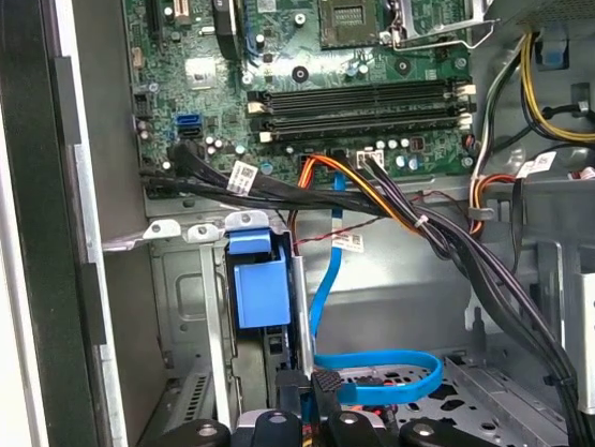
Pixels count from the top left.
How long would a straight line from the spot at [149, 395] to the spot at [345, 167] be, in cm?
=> 19.0 cm.
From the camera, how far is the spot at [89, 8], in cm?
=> 22.4 cm.
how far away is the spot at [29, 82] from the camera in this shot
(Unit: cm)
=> 14.5 cm.
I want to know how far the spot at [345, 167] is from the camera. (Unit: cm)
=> 27.1 cm.
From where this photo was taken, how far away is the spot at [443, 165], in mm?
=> 323 mm.
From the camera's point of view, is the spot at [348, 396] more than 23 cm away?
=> Nope.
